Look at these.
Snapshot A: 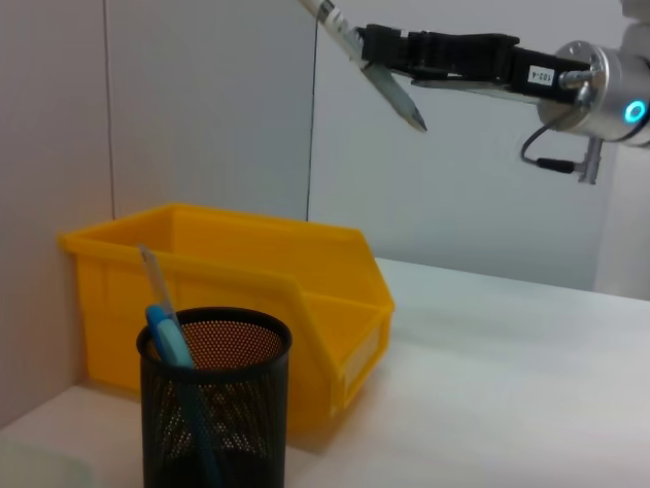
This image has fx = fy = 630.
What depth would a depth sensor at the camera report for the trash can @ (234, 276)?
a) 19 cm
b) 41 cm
b

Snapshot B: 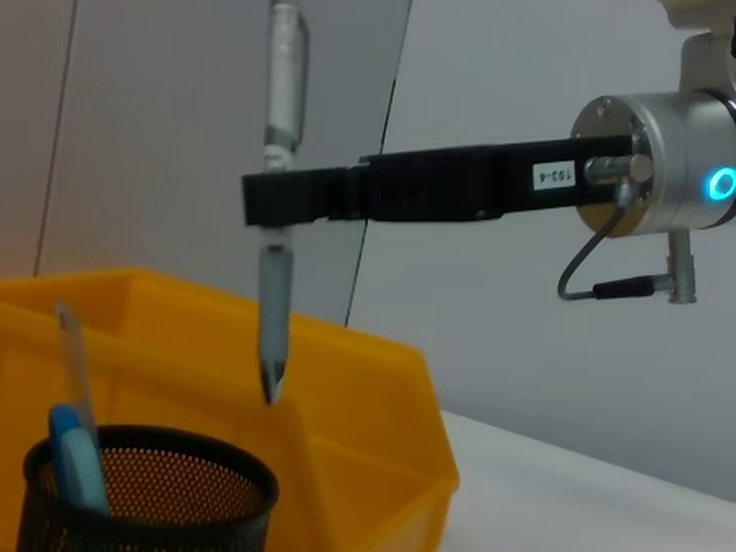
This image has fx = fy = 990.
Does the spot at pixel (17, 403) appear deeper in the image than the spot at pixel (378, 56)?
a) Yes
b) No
b

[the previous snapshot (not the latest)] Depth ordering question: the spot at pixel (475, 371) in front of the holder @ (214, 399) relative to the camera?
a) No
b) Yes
a

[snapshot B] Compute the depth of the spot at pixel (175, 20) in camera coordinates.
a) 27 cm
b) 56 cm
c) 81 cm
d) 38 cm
b

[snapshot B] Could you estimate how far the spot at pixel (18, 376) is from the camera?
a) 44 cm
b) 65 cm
a

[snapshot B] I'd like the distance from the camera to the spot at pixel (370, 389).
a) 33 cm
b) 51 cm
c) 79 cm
b

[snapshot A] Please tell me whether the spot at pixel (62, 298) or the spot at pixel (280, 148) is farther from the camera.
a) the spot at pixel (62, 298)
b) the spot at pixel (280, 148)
b

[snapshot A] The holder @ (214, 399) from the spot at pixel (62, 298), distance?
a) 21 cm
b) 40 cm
a

